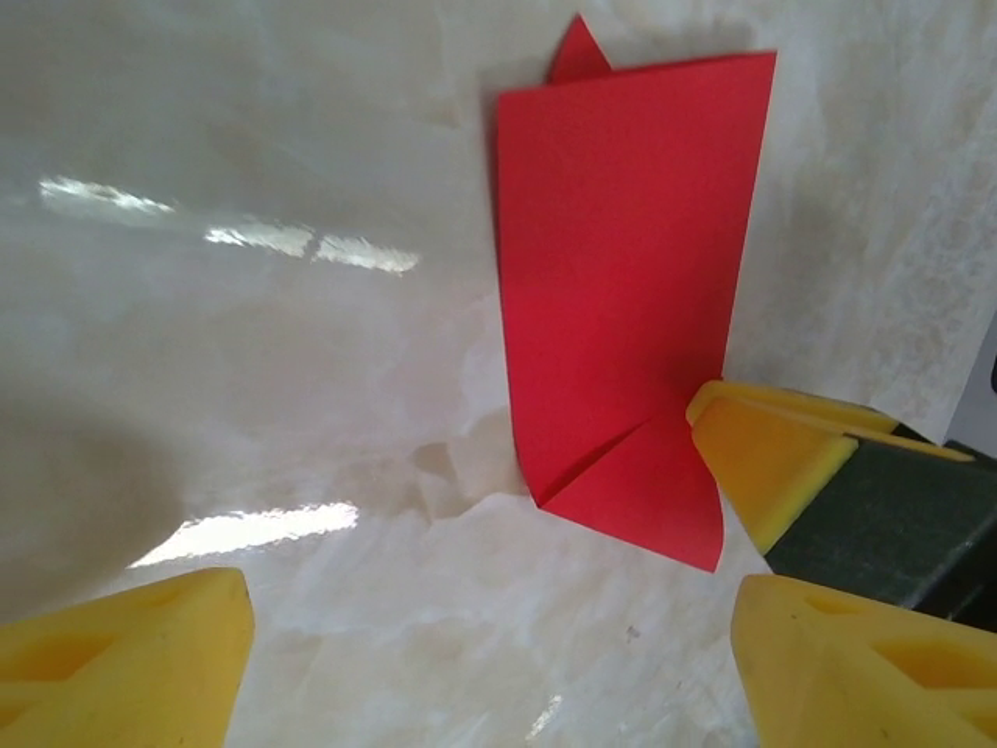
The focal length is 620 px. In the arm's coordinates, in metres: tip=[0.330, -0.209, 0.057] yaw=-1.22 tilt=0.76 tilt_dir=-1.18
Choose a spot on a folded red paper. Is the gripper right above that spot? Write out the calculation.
Folded red paper: at (631, 281)
Where the gripper would land: (345, 486)
Gap right in the image ≈ 0.083 m
Gap up in the image ≈ 0.027 m
Image right, in the arm's axes = (cos(yaw), sin(yaw)) = (cos(-1.22), sin(-1.22)) = (0.344, -0.939)
Image up, in the arm's axes = (-sin(yaw), cos(yaw)) = (0.939, 0.344)
Move = gap right × image right + gap up × image up = 0.083 × (0.344, -0.939) + 0.027 × (0.939, 0.344) = (0.054, -0.069) m
Goal = tip + move = (0.330, -0.209) + (0.054, -0.069) = (0.384, -0.278) m
Length of the move = √(0.054² + (-0.069)²) = 0.088 m
Lined up (within 0.02 m)? 0.088 ≥ 0.02, so no
